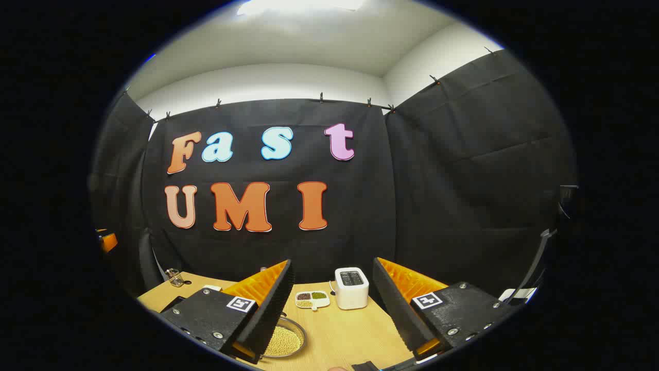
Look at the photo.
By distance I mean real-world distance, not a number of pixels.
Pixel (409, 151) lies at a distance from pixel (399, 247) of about 74.1cm.
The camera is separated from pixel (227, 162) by 84.7cm.
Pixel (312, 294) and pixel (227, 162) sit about 95.6cm from each other.
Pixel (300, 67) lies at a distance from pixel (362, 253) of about 226.6cm.
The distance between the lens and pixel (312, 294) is 64.5cm.
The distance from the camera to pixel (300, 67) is 144.1cm.
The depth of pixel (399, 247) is 99.4cm.
